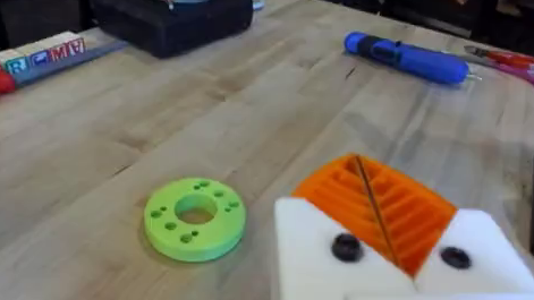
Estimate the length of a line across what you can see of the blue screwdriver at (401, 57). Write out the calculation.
Actual size ≈ 20.3 cm
Edges: (345, 44), (467, 74)
Size in pixels = √((467 − 345)² + (74 − 44)²) = 126 px
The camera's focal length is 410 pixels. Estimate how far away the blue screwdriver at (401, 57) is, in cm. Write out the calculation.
Depth = focal length × actual size / size in pixels = 410 × 20.3 / 126 = 66.1 cm
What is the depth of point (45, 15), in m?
2.732
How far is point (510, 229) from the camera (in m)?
0.415
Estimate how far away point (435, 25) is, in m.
1.795
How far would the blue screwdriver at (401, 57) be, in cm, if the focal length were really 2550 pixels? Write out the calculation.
Depth = focal length × actual size / size in pixels = 2550 × 20.3 / 126 = 410.8 cm
